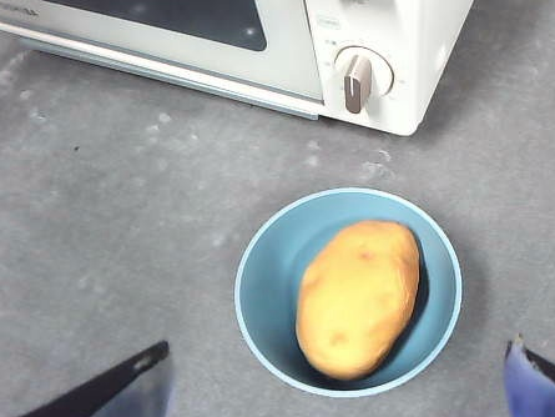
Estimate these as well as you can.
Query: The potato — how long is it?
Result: Roughly 3.5 inches.
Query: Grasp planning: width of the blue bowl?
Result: 4.7 inches or so.
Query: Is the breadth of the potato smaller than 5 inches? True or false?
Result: true
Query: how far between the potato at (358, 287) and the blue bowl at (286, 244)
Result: Roughly 2.5 inches in a straight line.
